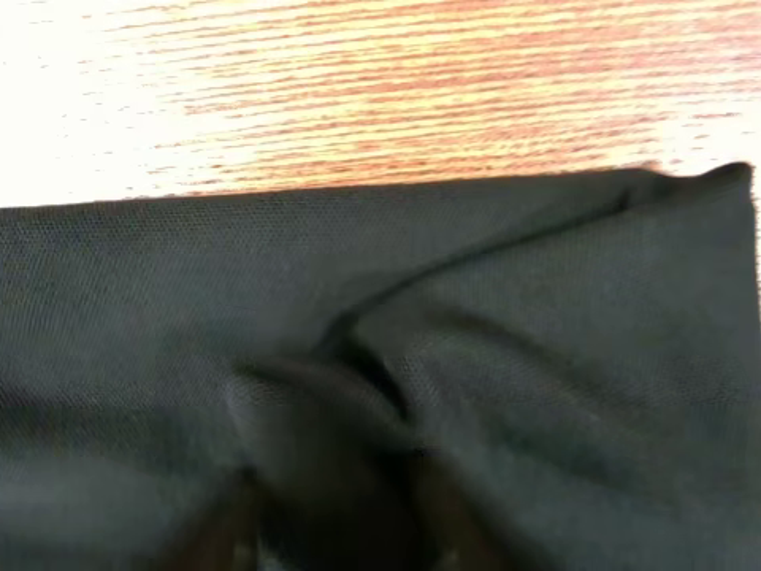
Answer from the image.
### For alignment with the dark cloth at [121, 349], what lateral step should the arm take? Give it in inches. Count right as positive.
-2.1

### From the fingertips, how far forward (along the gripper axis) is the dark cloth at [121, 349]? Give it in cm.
3.1

